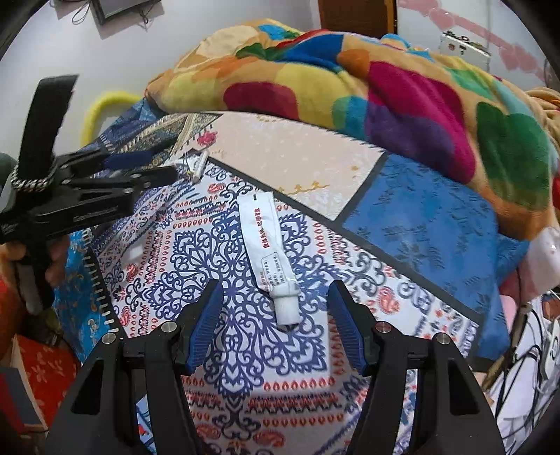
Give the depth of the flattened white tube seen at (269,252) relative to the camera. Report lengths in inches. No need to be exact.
About 5 inches.

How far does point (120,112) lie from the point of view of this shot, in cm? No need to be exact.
Looks like 81 centimetres.

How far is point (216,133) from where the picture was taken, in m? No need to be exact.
Its depth is about 0.24 metres.

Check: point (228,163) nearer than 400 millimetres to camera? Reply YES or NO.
YES

